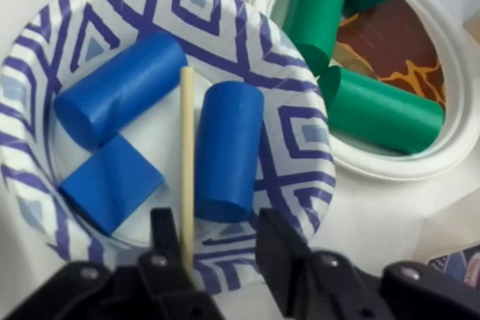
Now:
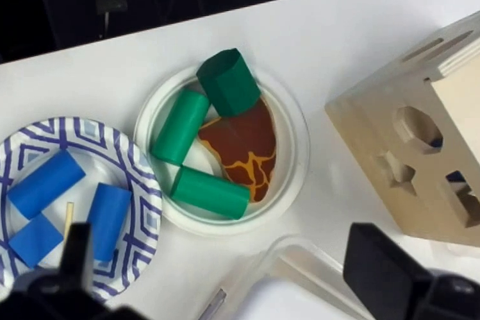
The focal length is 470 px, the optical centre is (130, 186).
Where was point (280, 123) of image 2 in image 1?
[431, 27]
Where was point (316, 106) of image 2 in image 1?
[454, 23]
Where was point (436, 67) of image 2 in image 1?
out of view
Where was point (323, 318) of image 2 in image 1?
out of view
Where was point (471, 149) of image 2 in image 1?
out of view
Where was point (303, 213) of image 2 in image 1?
out of view
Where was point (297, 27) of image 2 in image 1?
out of view
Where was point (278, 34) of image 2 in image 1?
out of view
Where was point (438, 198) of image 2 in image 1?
out of view
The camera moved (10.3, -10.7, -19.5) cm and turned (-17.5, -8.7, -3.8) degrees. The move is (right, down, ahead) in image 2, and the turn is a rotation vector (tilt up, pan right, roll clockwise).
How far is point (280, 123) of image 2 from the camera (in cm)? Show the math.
Match in image 1: (431, 27)
Lens distortion: small
Without the rotation = (431, 27) rotated by (17.5, 8.7, 3.8) degrees = (634, -165)
Disparity in x = 634 - 280 = 354 px
Pixels from centre = 634 - 130 = 504 px
Depth = (focal length * move right - pixels from centre * move ahead) / disparity = (470 * 10.3 - 504 * (-19.5)) / 354 = (4841 - (-9828)) / 354 = 14669 / 354 = 41.4 cm
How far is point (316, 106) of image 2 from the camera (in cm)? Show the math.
Match in image 1: (454, 23)
Lens distortion: small
Without the rotation = (454, 23) rotated by (17.5, 8.7, 3.8) degrees = (671, -171)
Disparity in x = 671 - 316 = 355 px
Pixels from centre = 671 - 130 = 541 px
Depth = (focal length * move right - pixels from centre * move ahead) / disparity = (470 * 10.3 - 541 * (-19.5)) / 355 = (4841 - (-10549.5)) / 355 = 15390.5 / 355 = 43.4 cm
